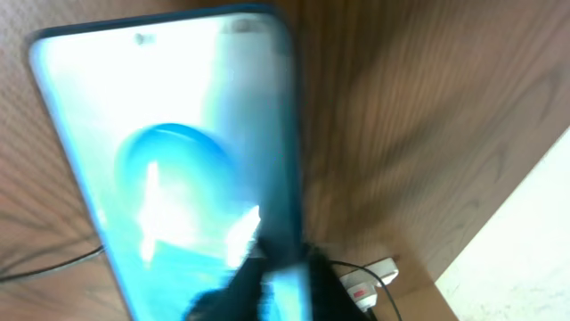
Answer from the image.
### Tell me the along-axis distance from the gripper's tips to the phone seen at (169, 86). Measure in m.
0.017 meters from the fingertips.

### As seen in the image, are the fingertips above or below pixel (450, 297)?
The fingertips appear above pixel (450, 297) in the image.

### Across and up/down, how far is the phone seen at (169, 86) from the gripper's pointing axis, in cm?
Move 3.4 centimeters to the left and 5.4 centimeters up.

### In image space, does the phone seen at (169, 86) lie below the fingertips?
No.

